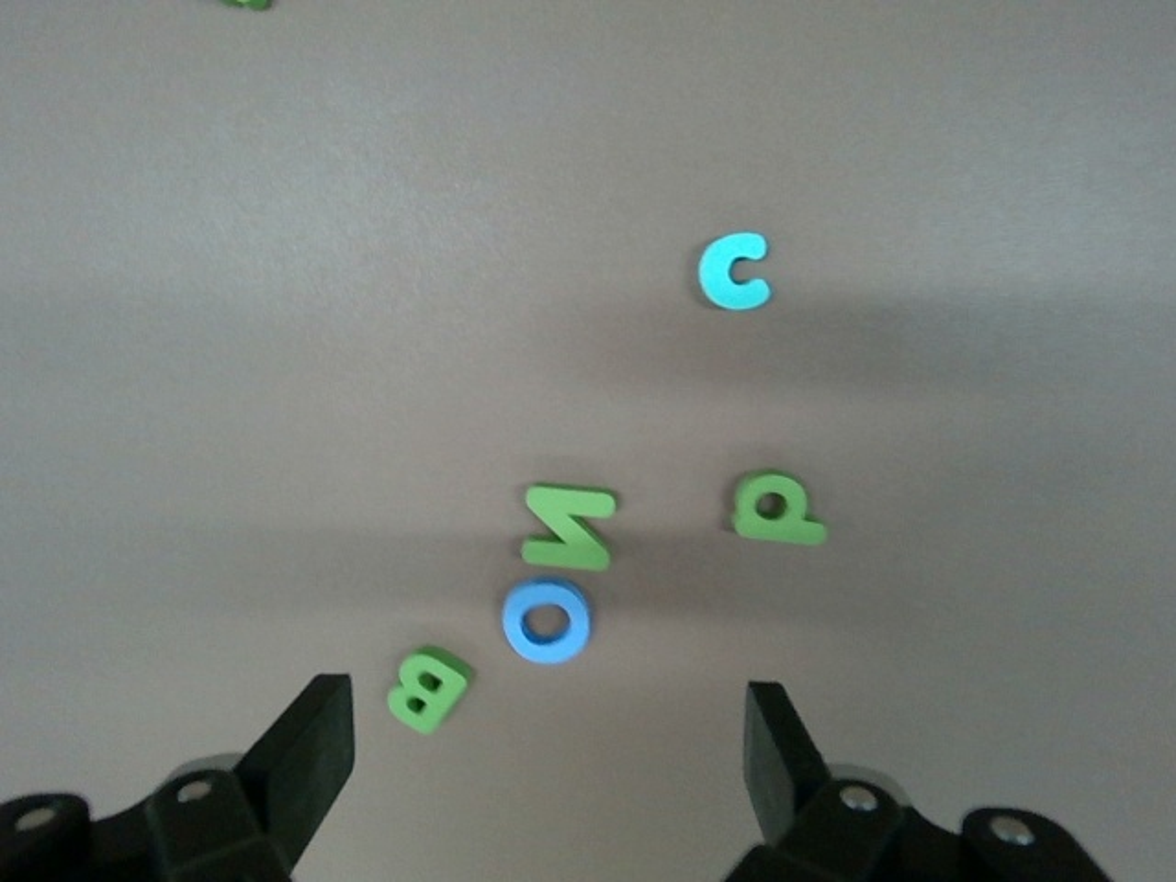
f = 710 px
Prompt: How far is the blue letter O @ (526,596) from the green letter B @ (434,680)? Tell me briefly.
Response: About 5.5 centimeters, straight-line.

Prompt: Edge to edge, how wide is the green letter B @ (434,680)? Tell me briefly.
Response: Around 2.5 centimeters, I'd say.

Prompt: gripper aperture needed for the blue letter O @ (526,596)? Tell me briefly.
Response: 3.3 centimeters, roughly.

